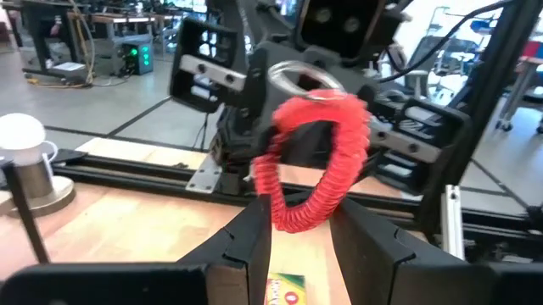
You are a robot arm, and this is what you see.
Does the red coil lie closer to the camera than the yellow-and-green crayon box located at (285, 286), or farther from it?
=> closer
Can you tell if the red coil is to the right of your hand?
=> yes
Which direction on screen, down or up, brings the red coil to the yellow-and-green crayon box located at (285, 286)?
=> down
